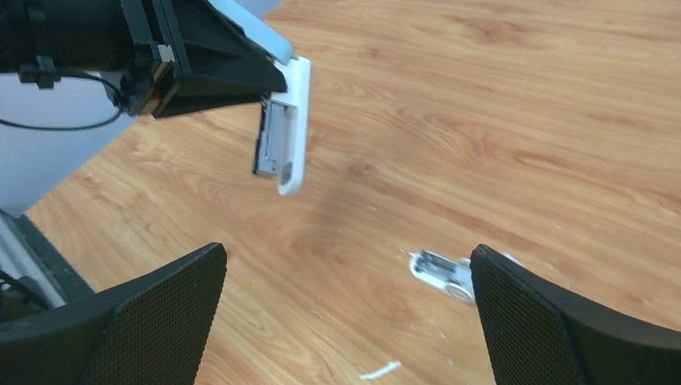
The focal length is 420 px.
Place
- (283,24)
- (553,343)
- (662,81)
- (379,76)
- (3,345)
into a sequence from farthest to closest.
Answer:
(283,24) > (379,76) > (662,81) > (553,343) > (3,345)

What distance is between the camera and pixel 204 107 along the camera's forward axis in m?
0.284

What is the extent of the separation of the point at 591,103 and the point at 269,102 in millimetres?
344

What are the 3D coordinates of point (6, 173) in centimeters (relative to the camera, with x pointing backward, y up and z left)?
(-64.0, 2.9, 49.5)

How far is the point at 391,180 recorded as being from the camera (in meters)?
0.441

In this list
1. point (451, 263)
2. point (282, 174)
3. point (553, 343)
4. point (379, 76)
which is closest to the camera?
point (553, 343)

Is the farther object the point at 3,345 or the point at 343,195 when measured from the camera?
the point at 343,195

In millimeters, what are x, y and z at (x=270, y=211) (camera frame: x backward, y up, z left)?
(-465, -21, 76)

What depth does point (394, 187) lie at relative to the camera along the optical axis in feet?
1.428

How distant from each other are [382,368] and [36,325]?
0.285 meters

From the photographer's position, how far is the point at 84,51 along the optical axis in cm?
22.0

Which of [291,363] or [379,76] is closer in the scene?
[291,363]

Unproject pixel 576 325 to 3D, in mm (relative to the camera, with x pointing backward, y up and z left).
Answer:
(-75, -25, -44)

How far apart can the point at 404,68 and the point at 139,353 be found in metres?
0.521

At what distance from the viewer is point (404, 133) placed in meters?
0.481

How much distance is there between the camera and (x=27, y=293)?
0.480 meters

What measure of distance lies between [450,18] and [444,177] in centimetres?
30.2

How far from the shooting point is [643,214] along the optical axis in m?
0.335

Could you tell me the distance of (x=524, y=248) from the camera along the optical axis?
0.349m

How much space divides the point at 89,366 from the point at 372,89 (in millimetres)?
509

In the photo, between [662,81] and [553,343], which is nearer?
[553,343]

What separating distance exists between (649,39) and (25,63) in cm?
57.9

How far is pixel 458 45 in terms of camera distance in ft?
1.817
